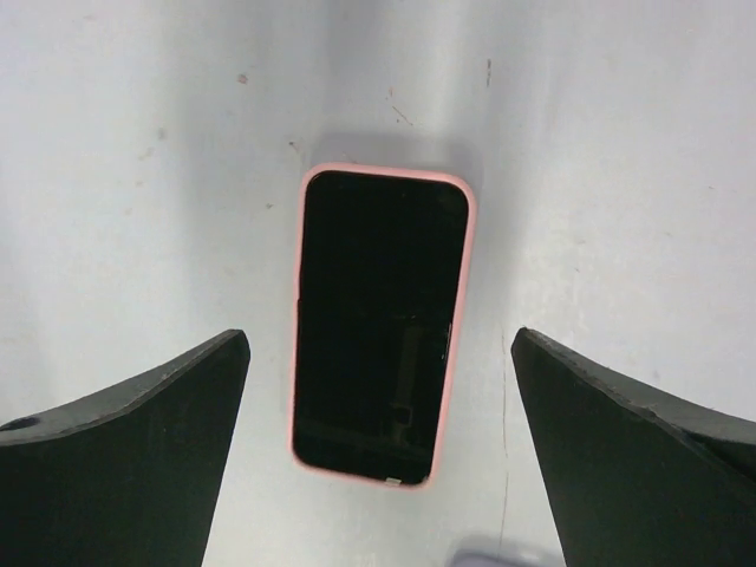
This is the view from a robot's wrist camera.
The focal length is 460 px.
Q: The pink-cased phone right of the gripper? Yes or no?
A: No
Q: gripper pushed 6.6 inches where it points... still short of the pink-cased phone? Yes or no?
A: No
